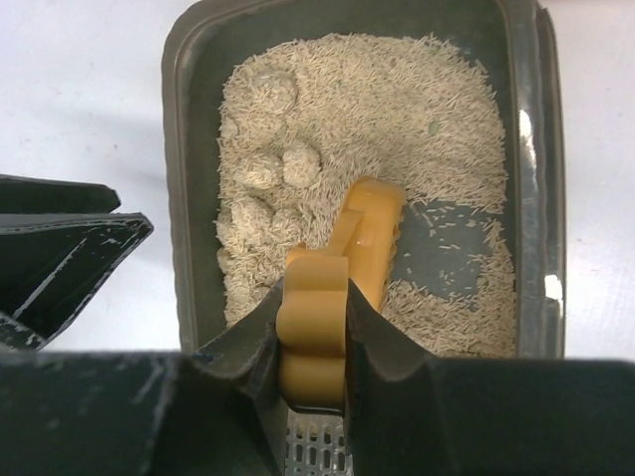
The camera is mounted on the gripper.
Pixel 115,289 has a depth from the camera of 39.9 cm.
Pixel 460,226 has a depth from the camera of 29.4 cm.
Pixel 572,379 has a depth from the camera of 3.3 cm.
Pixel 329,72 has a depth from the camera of 31.9 cm.
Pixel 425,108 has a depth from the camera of 30.1 cm.
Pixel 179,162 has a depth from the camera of 26.5 cm.
